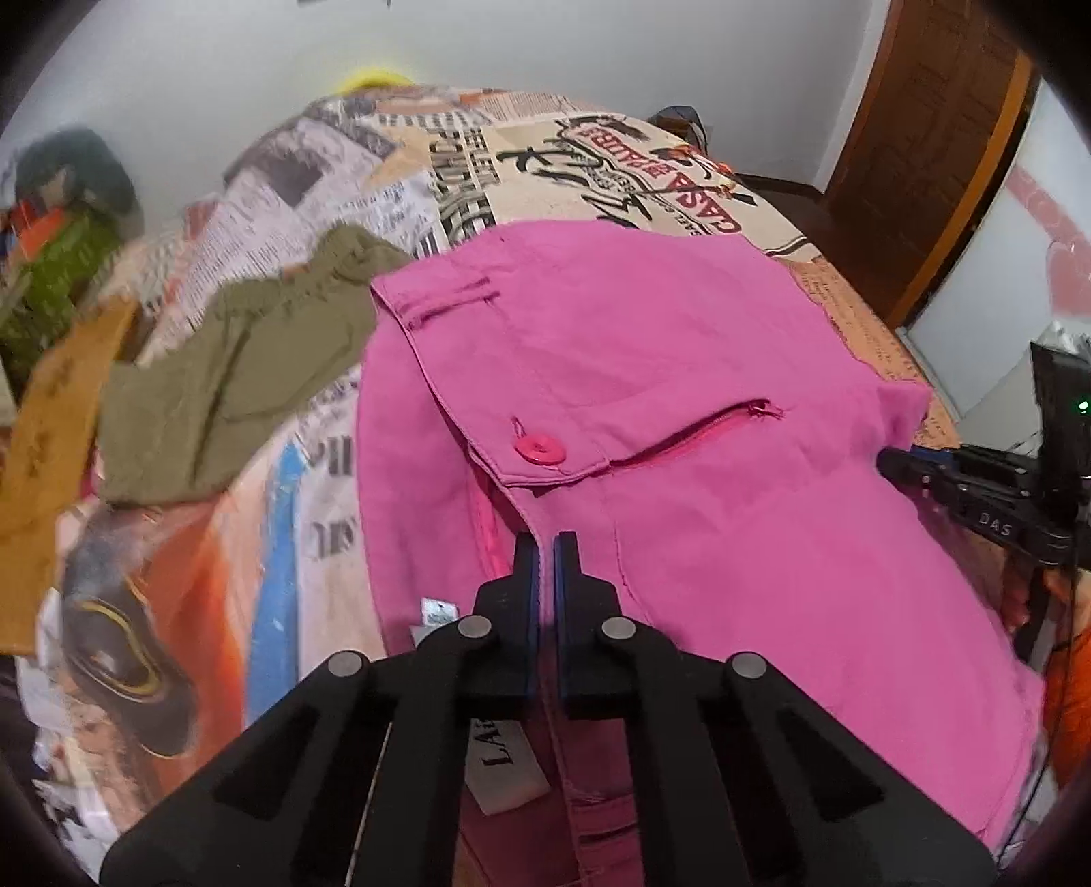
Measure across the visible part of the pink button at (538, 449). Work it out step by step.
Real size ≈ 1.7 cm
Endpoints: (516, 449), (564, 449)
Size in pixels = 564 − 516 = 48 px
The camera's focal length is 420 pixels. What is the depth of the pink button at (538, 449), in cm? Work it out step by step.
Distance = focal length × real size ÷ size in pixels = 420 × 1.7 ÷ 48 = 14.9 cm
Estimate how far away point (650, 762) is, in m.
0.047
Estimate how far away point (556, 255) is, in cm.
21.6
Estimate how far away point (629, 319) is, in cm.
19.7
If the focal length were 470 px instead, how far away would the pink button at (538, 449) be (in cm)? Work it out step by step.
Distance = focal length × real size ÷ size in pixels = 470 × 1.7 ÷ 48 = 16.6 cm
